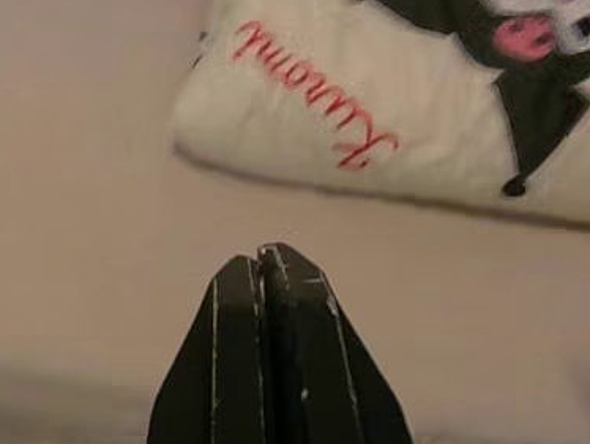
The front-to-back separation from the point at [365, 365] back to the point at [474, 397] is 0.39 m.
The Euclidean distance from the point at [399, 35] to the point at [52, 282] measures 0.31 m.
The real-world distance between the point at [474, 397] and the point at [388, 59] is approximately 0.25 m.
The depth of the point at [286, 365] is 0.08 m.
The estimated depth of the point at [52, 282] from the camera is 0.46 m.
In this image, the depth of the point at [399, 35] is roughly 0.49 m.
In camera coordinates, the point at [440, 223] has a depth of 0.52 m.
